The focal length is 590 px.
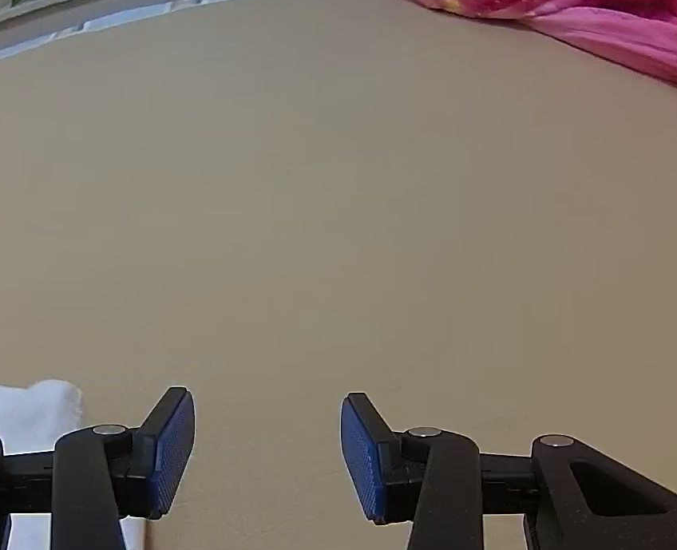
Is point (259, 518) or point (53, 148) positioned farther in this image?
point (53, 148)

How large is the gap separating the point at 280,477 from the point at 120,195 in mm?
383

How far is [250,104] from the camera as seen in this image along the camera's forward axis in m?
0.737

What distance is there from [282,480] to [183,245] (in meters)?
0.254

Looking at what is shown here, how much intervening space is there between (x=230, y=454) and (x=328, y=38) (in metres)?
0.797

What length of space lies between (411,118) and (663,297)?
1.186ft

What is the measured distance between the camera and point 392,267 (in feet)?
1.463

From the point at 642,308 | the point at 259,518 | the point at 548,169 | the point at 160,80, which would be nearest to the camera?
the point at 259,518

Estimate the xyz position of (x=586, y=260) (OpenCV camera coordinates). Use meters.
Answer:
(0.190, -0.010, 0.428)

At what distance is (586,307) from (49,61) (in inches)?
47.55

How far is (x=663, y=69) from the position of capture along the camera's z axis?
703 mm

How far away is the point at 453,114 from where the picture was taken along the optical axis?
655 millimetres

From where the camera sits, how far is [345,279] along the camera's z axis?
43.9cm

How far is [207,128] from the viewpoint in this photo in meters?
0.696

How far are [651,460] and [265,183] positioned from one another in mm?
418

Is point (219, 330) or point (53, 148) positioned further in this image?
point (53, 148)

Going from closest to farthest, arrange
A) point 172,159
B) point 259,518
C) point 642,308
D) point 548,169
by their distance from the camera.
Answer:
point 259,518, point 642,308, point 548,169, point 172,159

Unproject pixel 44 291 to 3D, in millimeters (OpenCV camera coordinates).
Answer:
(-247, 15, 461)

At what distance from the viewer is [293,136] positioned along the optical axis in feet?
2.121

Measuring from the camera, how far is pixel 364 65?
81.9 cm

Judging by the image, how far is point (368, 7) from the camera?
3.646 ft

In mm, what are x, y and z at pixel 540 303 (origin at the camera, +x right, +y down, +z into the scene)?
(140, 20, 397)

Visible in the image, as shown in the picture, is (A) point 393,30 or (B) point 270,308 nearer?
(B) point 270,308
